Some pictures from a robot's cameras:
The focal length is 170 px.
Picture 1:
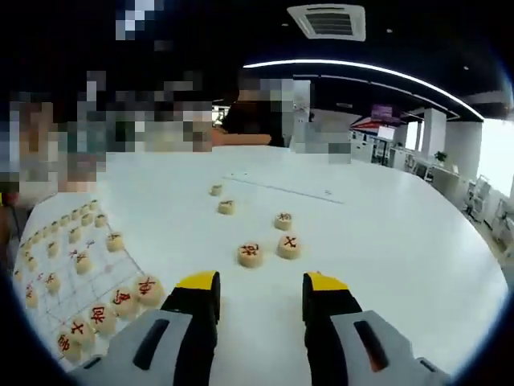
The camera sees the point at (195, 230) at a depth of 7.9 inches.
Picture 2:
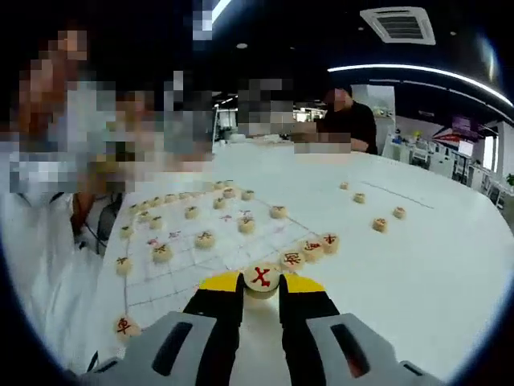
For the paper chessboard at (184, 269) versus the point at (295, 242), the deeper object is the point at (295, 242).
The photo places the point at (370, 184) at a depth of 14.9 inches.
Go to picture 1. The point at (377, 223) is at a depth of 8.6 inches.
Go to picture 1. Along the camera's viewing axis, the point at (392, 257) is 5.8 inches out.
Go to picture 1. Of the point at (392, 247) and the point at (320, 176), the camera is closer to the point at (392, 247).
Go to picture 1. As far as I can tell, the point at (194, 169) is 18.1 inches from the camera.
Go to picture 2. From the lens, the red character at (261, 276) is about 4.3 inches away.
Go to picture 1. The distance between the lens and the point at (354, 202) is 11.3 inches.
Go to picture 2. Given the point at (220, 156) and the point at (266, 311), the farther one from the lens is the point at (220, 156).
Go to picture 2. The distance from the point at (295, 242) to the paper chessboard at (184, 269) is 5.4 inches.
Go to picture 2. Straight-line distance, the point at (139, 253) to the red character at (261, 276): 7.1 inches.
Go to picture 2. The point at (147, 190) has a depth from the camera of 16.0 inches.
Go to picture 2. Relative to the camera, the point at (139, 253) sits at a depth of 7.0 inches.
